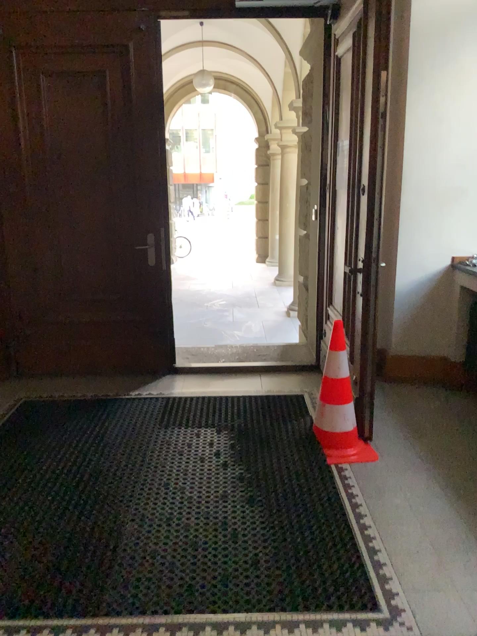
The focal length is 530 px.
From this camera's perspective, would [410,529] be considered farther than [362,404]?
No

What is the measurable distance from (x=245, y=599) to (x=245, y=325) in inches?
121

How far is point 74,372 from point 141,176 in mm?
1627

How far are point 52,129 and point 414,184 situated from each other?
262 centimetres

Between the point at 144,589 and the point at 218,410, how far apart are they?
5.41ft

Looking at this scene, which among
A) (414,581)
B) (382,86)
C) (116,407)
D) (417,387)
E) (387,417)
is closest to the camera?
(414,581)

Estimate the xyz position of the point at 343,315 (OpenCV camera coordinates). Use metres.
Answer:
(0.60, 0.03, 3.02)

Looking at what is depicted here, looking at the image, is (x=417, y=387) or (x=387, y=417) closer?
(x=387, y=417)

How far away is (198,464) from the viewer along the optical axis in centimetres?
287

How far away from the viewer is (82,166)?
3902mm

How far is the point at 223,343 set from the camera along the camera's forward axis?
463 centimetres

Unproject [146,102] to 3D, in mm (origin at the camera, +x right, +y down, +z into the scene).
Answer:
(-647, -1489, 3771)

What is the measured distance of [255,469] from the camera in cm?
281

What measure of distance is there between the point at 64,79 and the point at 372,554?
11.7 feet

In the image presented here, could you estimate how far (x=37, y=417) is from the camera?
3457 millimetres

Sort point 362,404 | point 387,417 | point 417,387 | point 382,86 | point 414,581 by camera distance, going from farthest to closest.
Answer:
point 417,387
point 387,417
point 362,404
point 382,86
point 414,581

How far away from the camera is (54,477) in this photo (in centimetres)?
275

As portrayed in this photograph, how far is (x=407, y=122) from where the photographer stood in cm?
362

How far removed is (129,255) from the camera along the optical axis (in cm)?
403

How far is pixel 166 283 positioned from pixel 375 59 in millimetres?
2284

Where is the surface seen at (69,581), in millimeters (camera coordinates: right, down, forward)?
(-643, 1035, 2027)

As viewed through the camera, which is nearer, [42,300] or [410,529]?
[410,529]

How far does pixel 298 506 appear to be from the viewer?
8.13 ft
